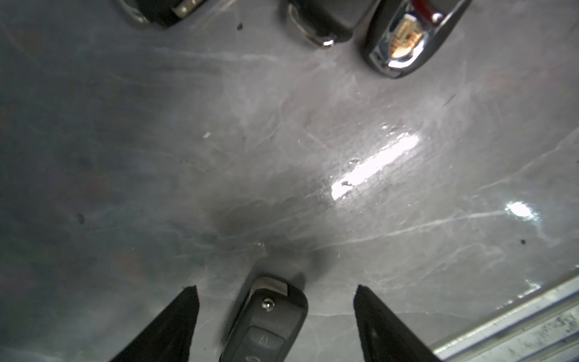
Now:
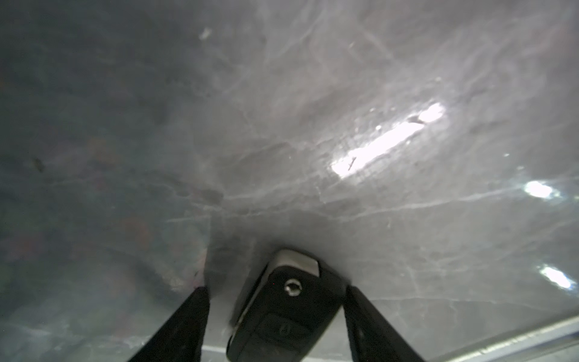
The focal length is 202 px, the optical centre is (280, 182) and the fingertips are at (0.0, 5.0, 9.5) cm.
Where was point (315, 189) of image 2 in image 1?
[283, 231]
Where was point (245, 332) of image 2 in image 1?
[233, 345]
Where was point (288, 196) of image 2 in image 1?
[264, 236]
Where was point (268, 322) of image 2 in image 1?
[250, 334]
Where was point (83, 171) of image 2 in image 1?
[114, 222]
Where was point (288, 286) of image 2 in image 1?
[264, 304]
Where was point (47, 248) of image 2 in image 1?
[76, 283]
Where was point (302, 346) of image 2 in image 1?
[277, 354]
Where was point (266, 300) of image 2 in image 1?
[247, 316]
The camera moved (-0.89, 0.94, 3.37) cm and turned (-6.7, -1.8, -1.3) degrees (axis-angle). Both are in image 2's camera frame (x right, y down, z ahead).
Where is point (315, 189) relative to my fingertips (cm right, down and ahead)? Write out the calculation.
In image 1: (283, 231)
Lens distortion: small
With the camera's turn undone = (283, 231) rotated by (6.7, 1.8, 1.3) degrees = (288, 207)
Shift in x = 288 - 315 = -27 px
Pixels from centre = 288 - 280 = 8 px
Depth = (focal length × move right - pixels from centre × move ahead) / shift = (202 × (-0.89) - 8 × 3.37) / (-27) = (-179.78 - 26.96) / (-27) = -206.74 / (-27) = 7.7 cm
Right of the camera = (x - centre x) × depth / focal length = (315 - 280) × 7.7 / 202 = 1.3 cm
Down from the camera = (y - centre y) × depth / focal length = (189 - 182) × 7.7 / 202 = 0.3 cm
From the fingertips = (right, down, depth) - fingertips = (1.3, 0.3, 7.7) - (0.0, 5.0, 9.5) = (1.3, -4.7, -1.8) cm
Between the fingers? no
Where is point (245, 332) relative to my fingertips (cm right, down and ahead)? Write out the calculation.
In image 1: (233, 345)
Lens distortion: small, but non-square pixels can throw off triangulation
Depth by eye ≈ 8.5 cm
Right of the camera ≈ -1.5 cm
Down from the camera ≈ 5.9 cm
From the fingertips = (right, down, depth) - fingertips = (-1.5, 5.9, 8.5) - (0.0, 5.0, 9.5) = (-1.5, 0.9, -1.0) cm
Between the fingers? yes
